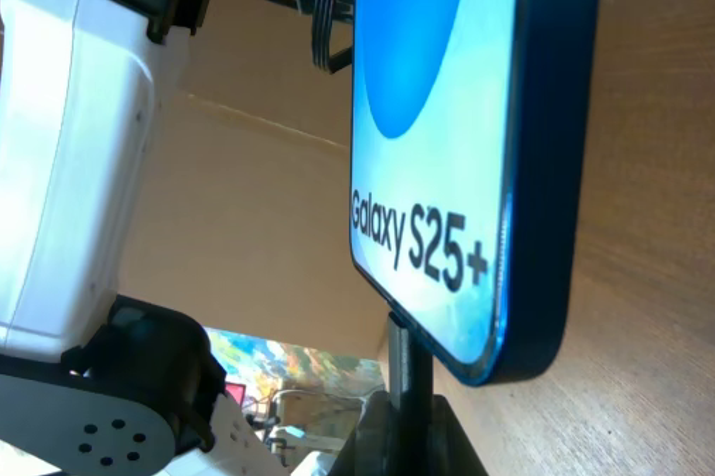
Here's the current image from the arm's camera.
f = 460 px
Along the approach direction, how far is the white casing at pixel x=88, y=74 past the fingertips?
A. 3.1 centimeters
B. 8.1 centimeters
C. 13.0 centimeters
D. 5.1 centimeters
C.
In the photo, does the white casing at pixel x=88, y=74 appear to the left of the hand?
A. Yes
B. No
A.
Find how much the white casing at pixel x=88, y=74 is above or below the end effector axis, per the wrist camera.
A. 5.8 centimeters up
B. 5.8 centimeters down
A.
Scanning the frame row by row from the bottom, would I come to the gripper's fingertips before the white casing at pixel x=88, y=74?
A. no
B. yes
B.
